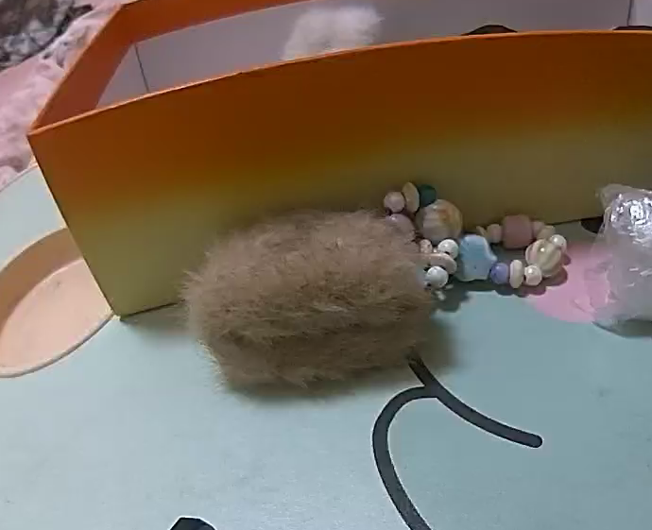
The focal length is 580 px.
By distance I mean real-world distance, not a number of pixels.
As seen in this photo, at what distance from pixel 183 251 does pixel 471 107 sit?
0.089 meters

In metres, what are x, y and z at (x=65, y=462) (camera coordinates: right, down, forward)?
(-0.076, 0.051, 0.146)

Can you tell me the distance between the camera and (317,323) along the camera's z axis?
135 mm

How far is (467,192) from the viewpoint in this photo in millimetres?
165

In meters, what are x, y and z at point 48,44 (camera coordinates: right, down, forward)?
(-0.655, -0.514, 1.167)

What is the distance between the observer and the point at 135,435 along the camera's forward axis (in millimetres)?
148

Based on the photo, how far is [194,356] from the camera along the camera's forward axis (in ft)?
0.545

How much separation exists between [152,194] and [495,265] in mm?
97

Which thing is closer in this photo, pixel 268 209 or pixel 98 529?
pixel 98 529

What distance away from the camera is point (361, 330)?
13.8 centimetres

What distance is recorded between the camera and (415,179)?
6.28 inches

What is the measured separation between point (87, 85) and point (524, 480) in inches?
7.01

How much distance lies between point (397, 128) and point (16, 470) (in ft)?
0.469

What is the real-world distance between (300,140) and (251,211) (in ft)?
0.083

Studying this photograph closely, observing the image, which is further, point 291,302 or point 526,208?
point 526,208

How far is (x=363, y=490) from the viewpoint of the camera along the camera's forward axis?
0.406ft

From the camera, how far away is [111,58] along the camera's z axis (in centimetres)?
21.0

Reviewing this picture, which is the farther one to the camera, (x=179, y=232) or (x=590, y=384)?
(x=179, y=232)

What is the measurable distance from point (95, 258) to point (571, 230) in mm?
149

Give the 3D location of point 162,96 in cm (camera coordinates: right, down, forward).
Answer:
(-4.1, -4.1, 13.4)

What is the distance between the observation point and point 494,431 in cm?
12.9
